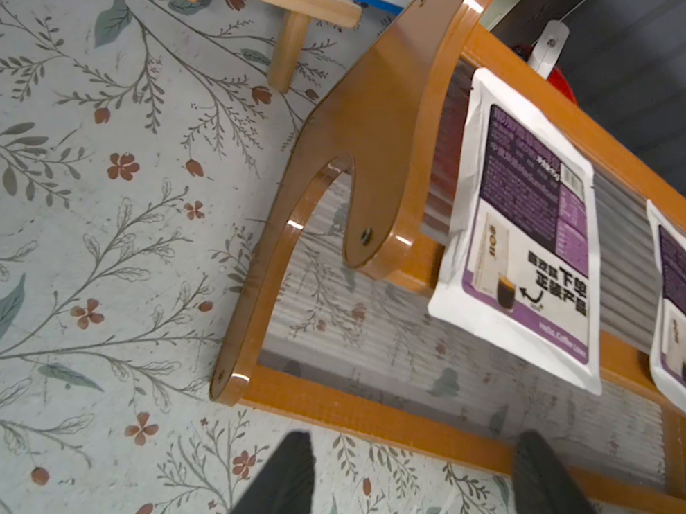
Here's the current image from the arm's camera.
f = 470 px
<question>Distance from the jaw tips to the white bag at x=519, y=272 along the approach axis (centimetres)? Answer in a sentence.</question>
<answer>The along-axis distance from the fingertips to the white bag at x=519, y=272 works out to 10.1 cm.</answer>
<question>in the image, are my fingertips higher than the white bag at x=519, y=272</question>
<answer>No.</answer>
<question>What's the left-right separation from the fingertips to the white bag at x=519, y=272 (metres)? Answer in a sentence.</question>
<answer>Lining my fingers up with the white bag at x=519, y=272 takes a sideways move of 0.047 m right.</answer>
